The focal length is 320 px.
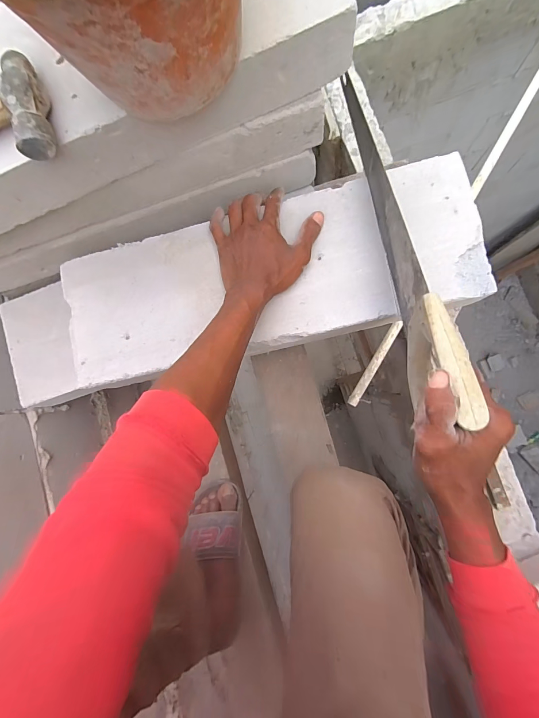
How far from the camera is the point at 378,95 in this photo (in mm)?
1044

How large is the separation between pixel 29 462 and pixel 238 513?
15.87 inches

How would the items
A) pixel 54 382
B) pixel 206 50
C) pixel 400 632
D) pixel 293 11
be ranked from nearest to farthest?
pixel 206 50 < pixel 293 11 < pixel 400 632 < pixel 54 382

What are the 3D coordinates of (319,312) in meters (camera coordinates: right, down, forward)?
(0.068, -0.064, 0.440)

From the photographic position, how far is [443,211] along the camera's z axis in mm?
432

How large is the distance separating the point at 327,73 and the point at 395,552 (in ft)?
1.883

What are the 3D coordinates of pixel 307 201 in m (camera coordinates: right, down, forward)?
(0.054, -0.222, 0.454)

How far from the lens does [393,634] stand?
0.363 m

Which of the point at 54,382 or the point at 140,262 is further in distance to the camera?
the point at 54,382

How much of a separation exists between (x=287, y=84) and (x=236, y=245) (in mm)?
182

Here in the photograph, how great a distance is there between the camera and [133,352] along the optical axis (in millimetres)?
470

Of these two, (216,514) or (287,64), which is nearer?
(287,64)

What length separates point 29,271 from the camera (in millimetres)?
559

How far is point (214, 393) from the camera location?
30.4cm

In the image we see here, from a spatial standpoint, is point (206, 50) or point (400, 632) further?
point (400, 632)

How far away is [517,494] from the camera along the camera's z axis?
28.17 inches

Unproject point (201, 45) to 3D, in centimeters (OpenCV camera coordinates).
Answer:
(-5.5, -25.1, 25.9)

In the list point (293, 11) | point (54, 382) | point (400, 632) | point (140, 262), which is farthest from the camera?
point (54, 382)

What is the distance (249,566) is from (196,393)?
51.4 cm

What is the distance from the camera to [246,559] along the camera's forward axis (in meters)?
0.639

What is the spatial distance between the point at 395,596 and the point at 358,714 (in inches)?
4.42

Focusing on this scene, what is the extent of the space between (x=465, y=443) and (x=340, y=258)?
27.5cm

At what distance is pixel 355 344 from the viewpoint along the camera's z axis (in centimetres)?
172.0
